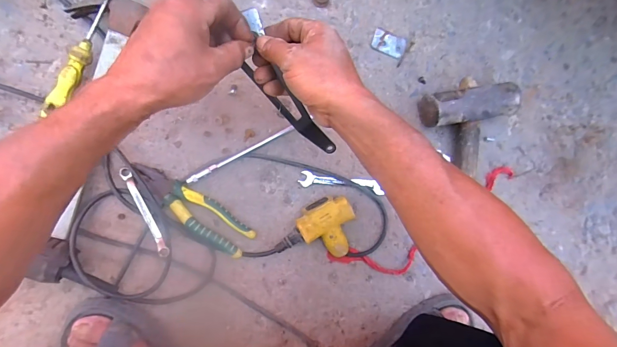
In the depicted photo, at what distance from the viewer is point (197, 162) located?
0.488 meters

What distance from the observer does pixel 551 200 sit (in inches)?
23.11

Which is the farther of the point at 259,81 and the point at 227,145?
the point at 227,145

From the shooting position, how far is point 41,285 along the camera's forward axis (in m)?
0.462

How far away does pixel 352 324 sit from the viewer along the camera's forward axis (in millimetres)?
526

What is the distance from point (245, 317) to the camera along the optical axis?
1.653 feet

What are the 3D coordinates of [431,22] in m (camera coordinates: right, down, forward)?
(0.199, -0.245, 0.529)

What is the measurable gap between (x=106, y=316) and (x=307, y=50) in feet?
1.456

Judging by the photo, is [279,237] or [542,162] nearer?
[279,237]

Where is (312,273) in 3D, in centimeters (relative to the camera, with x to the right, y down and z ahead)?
(0.6, 15.6, 51.2)

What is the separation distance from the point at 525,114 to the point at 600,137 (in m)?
0.163

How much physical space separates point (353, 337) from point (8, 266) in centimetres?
45.4

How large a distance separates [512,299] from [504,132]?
1.266 ft

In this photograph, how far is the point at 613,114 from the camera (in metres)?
0.595

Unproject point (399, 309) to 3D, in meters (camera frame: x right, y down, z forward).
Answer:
(0.150, 0.224, 0.542)

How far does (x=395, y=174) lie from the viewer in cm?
29.9

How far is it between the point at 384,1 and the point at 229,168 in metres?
0.353

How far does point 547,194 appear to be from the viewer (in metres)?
0.587

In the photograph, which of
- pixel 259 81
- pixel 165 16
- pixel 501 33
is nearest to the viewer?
pixel 165 16

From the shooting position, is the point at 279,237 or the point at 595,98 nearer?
the point at 279,237

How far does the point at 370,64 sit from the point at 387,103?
2.68 inches

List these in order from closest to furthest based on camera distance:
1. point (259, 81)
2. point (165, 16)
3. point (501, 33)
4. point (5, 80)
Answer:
point (165, 16) → point (259, 81) → point (5, 80) → point (501, 33)

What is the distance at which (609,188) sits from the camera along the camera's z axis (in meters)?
0.602
